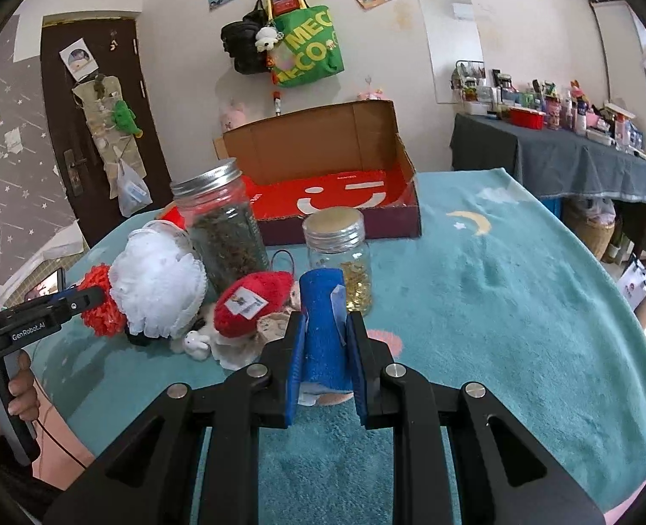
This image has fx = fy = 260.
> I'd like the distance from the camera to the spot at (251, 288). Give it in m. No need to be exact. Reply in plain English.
It's about 0.15 meters away.
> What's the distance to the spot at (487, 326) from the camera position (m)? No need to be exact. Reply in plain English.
About 0.16 meters.
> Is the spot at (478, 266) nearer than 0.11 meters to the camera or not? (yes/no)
No.
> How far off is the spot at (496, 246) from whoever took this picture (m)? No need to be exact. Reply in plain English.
Roughly 0.23 meters from the viewpoint.
